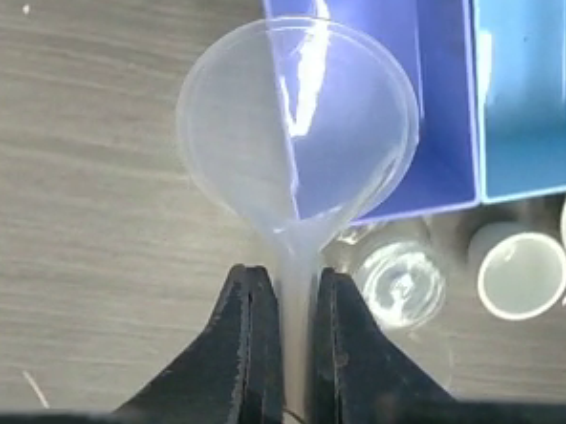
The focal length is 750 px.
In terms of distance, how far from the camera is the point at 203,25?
330mm

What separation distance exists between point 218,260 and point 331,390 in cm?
28.8

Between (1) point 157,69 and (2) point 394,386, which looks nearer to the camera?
(2) point 394,386

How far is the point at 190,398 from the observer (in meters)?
0.08

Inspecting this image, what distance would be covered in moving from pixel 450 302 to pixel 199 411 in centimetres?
33.1

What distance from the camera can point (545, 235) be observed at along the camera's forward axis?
347 millimetres

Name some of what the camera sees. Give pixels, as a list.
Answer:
- clear funnel [297, 123]

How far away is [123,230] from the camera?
359 millimetres

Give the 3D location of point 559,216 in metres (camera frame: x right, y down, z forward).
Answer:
(0.143, 0.002, 0.382)

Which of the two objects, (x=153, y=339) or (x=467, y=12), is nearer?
(x=467, y=12)

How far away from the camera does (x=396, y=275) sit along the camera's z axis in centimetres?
28.5

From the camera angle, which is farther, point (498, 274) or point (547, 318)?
point (547, 318)

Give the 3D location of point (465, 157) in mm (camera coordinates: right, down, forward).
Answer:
(72, -22, 294)

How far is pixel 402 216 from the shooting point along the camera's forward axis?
0.29m

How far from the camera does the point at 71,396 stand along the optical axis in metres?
0.39

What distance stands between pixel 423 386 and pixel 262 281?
0.05m

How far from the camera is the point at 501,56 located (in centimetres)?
34.7

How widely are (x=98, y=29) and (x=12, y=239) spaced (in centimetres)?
10.7
